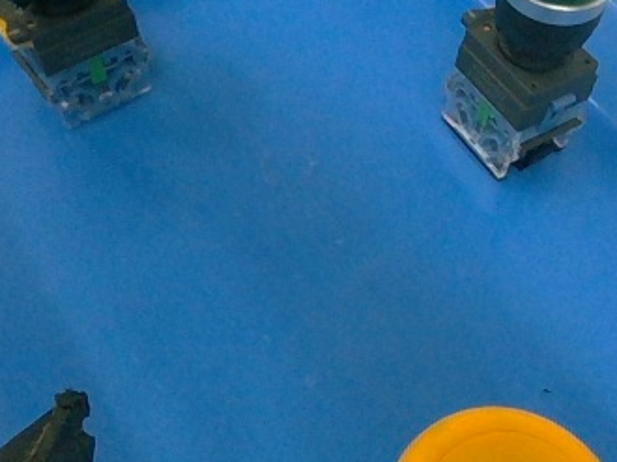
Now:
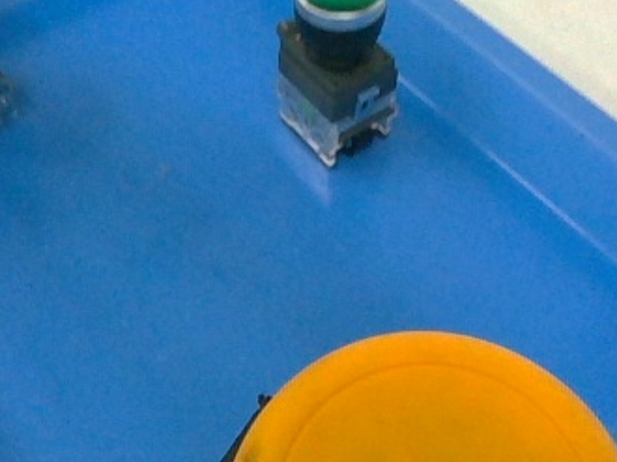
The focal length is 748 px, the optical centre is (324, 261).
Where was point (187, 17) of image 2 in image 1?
out of view
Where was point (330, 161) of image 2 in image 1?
[499, 174]
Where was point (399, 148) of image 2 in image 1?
[576, 167]
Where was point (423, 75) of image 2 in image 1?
[607, 87]
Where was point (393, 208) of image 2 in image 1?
[568, 234]
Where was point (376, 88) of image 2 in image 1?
[572, 96]
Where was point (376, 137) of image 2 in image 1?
[552, 152]
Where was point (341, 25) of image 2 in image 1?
[555, 17]
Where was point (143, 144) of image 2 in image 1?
[286, 134]
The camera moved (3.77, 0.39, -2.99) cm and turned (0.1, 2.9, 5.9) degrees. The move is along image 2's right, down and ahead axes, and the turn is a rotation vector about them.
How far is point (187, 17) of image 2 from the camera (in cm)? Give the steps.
In image 1: out of view, so can't triangulate
Depth ≈ 31.3 cm
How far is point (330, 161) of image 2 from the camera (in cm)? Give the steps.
In image 1: (499, 174)
Lens distortion: small
Without the rotation = (499, 174) rotated by (-0.1, -2.9, -5.9) degrees = (450, 161)
Shift in x = 450 - 330 = 120 px
Pixels from centre = 450 - 324 = 126 px
Depth = (focal length · move right - pixels from centre · move ahead) / shift = (748 · 3.77 - 126 · (-2.99)) / 120 = (2819.96 - (-376.74)) / 120 = 3196.7 / 120 = 26.6 cm
